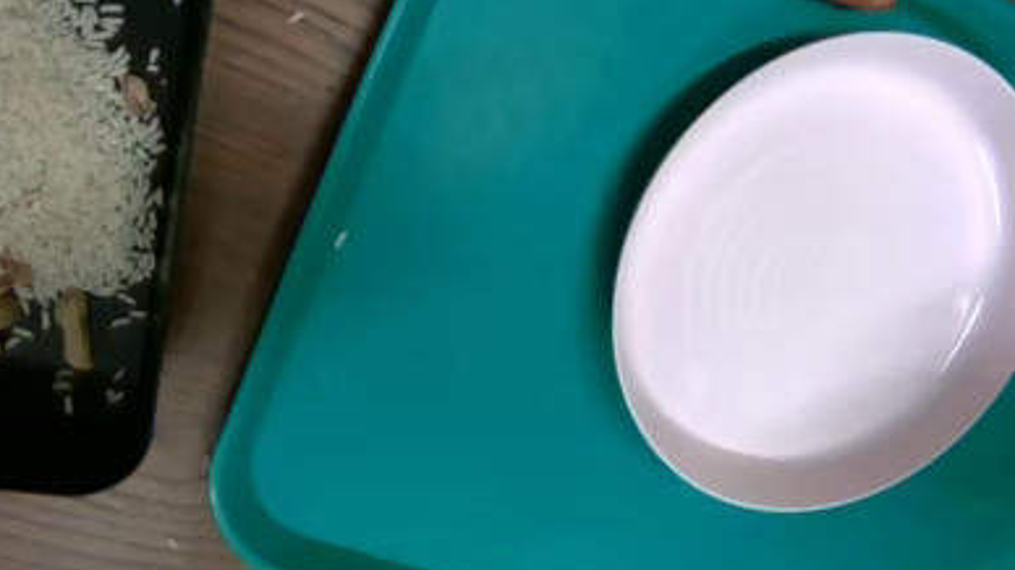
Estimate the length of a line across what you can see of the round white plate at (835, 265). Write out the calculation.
Physical span ≈ 18.8 cm
Edge pixels: (722, 498), (949, 45)
Span in pixels = √((949 − 722)² + (498 − 45)²) = 507 px
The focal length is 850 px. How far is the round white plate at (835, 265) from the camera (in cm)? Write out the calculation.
Distance = focal length × physical span ÷ span in pixels = 850 × 18.8 ÷ 507 = 31.5 cm
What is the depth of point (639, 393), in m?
0.330
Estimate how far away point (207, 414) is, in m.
0.312
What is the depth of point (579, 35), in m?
0.289
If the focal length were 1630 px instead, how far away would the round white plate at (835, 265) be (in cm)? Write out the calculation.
Distance = focal length × physical span ÷ span in pixels = 1630 × 18.8 ÷ 507 = 60.4 cm
